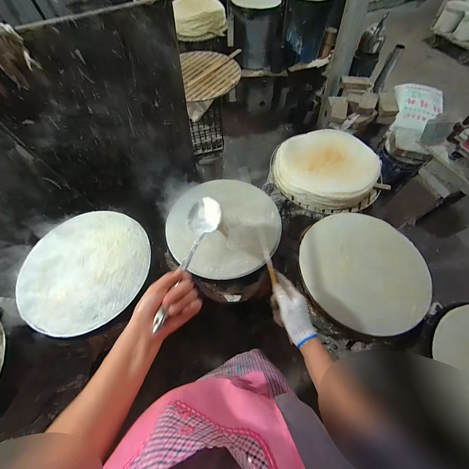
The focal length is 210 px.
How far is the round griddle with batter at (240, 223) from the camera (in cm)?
69.0
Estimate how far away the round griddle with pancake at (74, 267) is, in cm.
63.7
